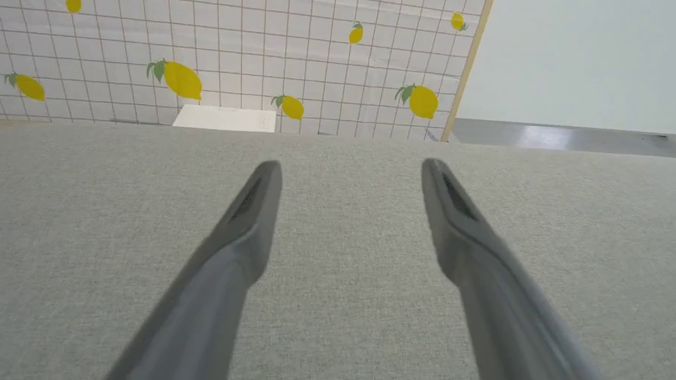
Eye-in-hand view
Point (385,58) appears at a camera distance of 85.3 centimeters.
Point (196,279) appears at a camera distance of 7.2 centimeters.
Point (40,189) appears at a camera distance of 28.4 centimeters.
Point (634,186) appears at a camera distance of 41.2 centimeters.
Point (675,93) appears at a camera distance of 121.4 centimeters.
